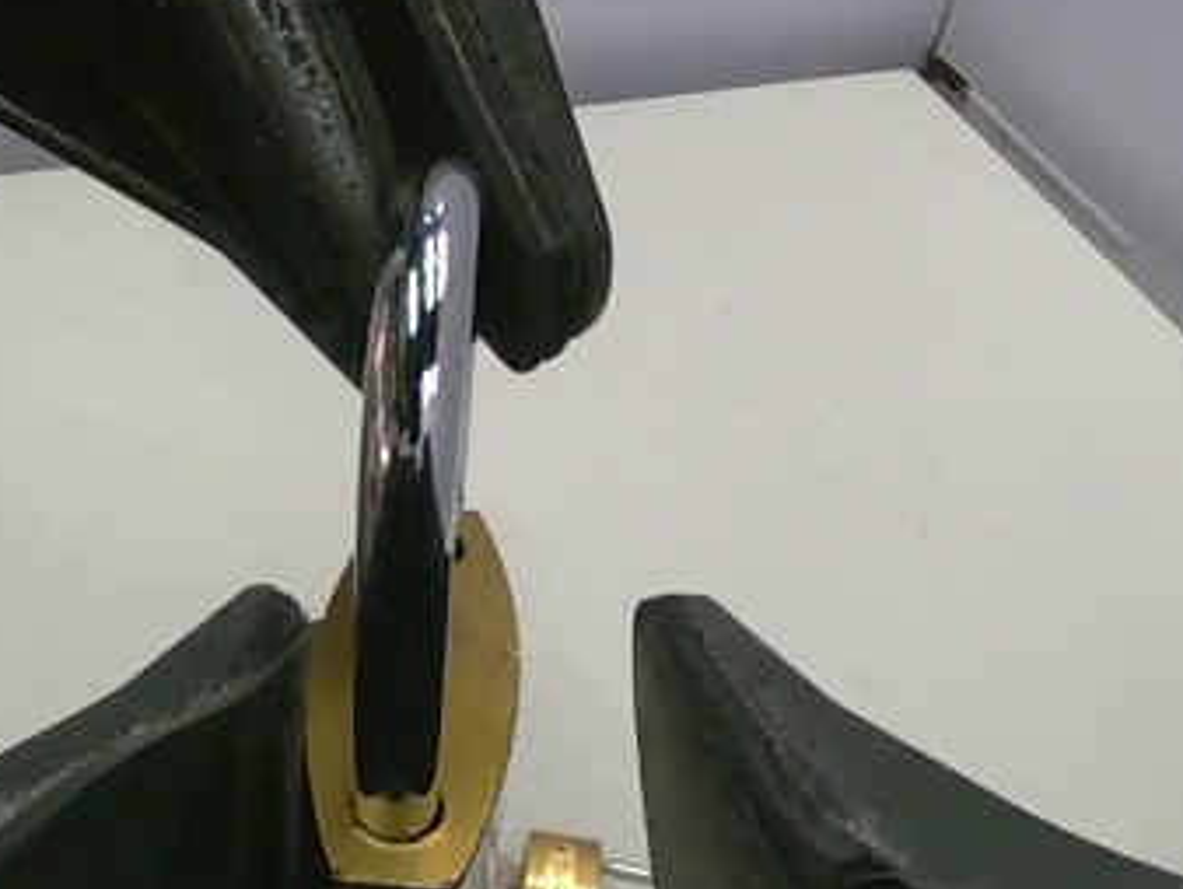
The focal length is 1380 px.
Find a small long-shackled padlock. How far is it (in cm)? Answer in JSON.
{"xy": [418, 666], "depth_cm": 9.7}
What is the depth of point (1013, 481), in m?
0.647
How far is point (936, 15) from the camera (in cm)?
93.6
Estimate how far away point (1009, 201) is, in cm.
82.2
